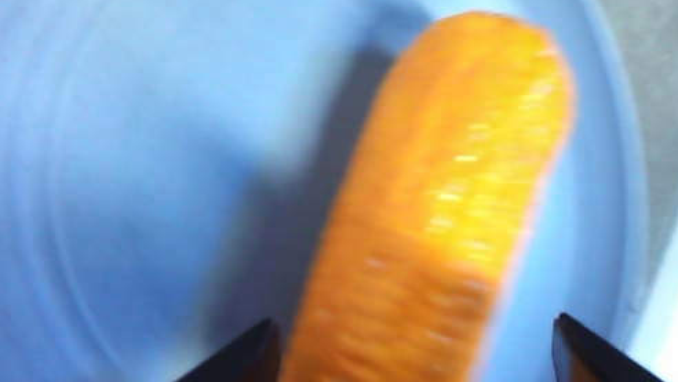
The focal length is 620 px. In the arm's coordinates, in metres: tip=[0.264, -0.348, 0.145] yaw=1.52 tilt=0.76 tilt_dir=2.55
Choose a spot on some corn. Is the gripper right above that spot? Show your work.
Corn: pixel (429, 268)
Going straight down, the gripper lands at: (273, 349)
Offset right in the image ≈ 0.021 m
Offset up in the image ≈ 0.020 m
Image right, in the arm's axes = (cos(yaw), sin(yaw)) = (cos(1.52), sin(1.52)) = (0.051, 0.999)
Image up, in the arm's axes = (-sin(yaw), cos(yaw)) = (-0.999, 0.051)
Move = offset right × image right + offset up × image up = 0.021 × (0.051, 0.999) + 0.020 × (-0.999, 0.051) = (-0.019, 0.022) m
New position = tip + move = (0.264, -0.348) + (-0.019, 0.022) = (0.245, -0.326) m
Distance to move = √((-0.019)² + 0.022²) = 0.029 m
Lined up (within 0.02 m)? 0.029 ≥ 0.02, so no
